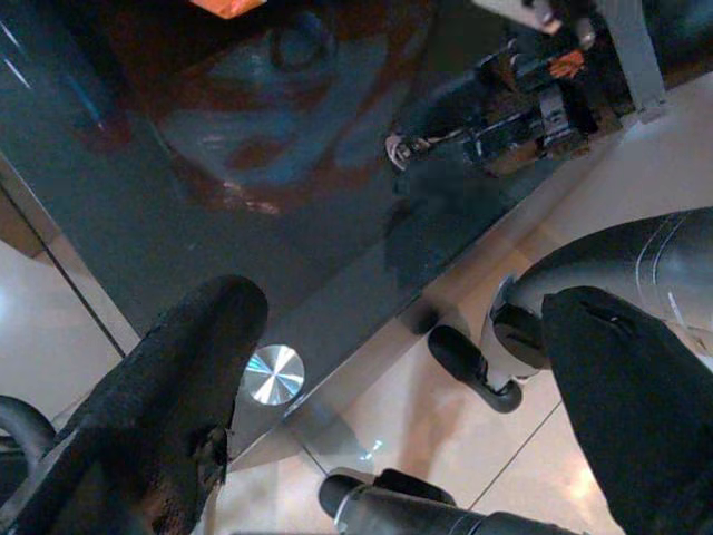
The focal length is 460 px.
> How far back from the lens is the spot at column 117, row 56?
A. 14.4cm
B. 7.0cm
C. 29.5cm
C
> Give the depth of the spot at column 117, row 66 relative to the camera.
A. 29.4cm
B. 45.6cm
A
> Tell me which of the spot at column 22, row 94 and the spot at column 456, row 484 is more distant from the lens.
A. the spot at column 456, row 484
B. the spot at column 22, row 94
A
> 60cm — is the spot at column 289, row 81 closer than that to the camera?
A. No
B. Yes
B
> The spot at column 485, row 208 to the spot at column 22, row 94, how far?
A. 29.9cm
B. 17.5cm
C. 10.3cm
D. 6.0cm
A
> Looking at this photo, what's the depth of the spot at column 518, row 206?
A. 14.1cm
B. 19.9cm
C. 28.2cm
C
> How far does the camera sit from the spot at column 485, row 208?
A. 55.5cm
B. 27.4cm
B
